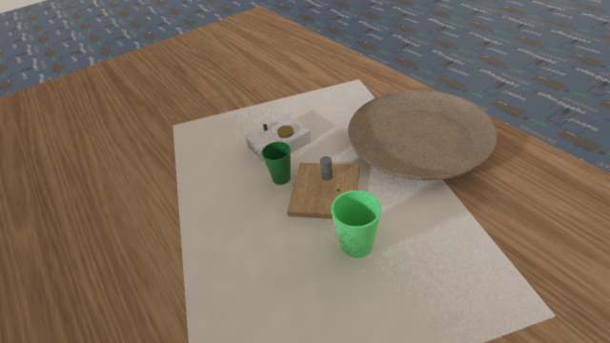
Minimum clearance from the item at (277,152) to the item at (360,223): 0.14 m
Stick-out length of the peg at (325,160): 0.04 m
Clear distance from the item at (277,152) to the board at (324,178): 0.01 m
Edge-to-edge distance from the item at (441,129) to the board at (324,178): 0.01 m
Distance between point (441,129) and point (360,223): 0.29 m
